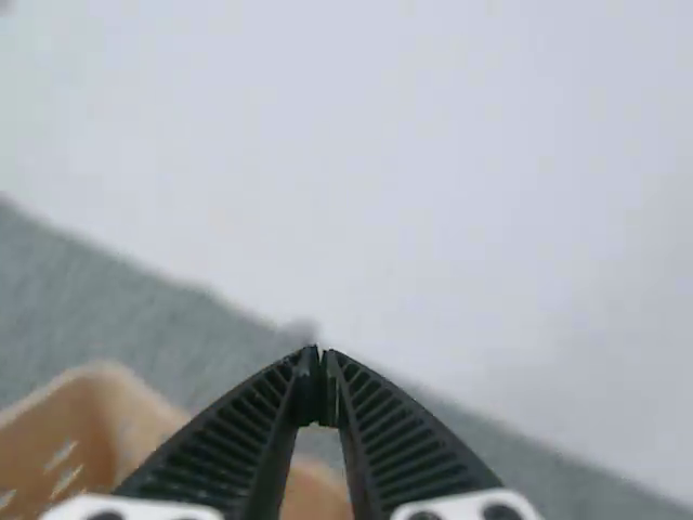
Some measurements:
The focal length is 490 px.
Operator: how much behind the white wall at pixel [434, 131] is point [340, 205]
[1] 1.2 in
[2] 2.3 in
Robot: 2
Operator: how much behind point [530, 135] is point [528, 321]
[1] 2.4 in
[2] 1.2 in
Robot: 1
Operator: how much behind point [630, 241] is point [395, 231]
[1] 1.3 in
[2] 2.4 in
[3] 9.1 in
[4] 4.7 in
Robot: 2
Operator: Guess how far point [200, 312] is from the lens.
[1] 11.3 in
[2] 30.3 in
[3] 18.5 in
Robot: 3
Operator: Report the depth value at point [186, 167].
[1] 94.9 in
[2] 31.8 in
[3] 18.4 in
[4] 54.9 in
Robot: 3
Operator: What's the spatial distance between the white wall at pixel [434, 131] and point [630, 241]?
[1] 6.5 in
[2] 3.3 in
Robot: 1
